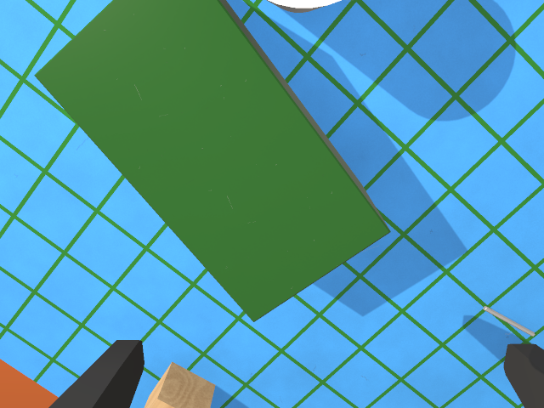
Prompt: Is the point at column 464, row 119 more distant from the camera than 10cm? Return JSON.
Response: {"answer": true}

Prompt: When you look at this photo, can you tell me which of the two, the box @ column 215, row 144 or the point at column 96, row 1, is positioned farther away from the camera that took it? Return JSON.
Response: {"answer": "point at column 96, row 1"}

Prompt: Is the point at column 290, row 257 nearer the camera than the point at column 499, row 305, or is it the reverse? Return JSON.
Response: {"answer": "point at column 290, row 257"}

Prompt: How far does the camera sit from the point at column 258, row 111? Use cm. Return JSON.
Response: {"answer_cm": 19.2}

